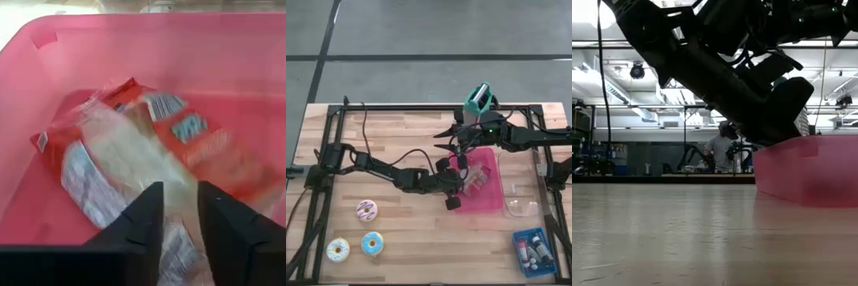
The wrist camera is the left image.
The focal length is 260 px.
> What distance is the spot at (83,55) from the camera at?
8.4 inches.
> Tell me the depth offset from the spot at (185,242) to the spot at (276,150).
2.6 inches.
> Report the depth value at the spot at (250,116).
7.7 inches.
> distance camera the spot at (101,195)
5.4 inches.
